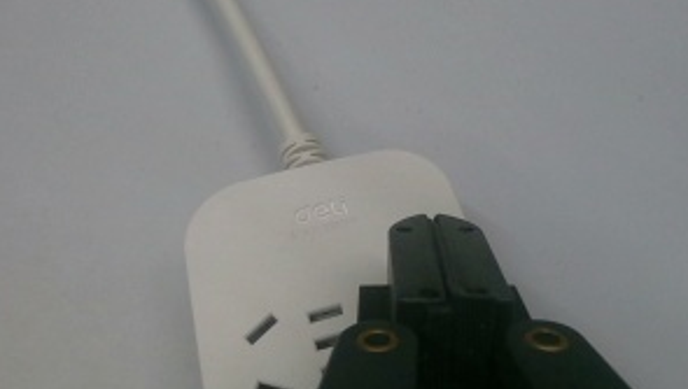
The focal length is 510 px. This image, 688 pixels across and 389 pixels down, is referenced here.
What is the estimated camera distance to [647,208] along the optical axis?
155 millimetres

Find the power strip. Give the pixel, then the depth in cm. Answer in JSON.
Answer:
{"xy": [269, 262], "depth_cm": 11.6}

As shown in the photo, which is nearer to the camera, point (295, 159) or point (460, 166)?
point (295, 159)

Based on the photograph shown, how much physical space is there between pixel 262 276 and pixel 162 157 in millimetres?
74

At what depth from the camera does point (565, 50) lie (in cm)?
18.8

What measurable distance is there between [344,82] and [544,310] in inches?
3.98

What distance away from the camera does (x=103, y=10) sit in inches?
7.92

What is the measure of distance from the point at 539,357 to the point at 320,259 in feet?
0.196

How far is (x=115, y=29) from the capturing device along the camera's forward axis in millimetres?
196

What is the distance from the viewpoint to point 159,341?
5.46 inches

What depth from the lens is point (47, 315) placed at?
14.3 cm

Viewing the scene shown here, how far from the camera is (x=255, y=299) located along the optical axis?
11.1 centimetres

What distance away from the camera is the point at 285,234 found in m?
0.119

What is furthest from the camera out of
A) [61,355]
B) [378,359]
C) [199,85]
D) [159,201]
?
[199,85]

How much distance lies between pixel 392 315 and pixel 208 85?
12.9 centimetres

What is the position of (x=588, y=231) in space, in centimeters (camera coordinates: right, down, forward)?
(7.6, 1.2, 15.1)

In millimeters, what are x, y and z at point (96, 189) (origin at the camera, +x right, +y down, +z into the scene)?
(-77, -1, 163)

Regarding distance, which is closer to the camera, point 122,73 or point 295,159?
point 295,159
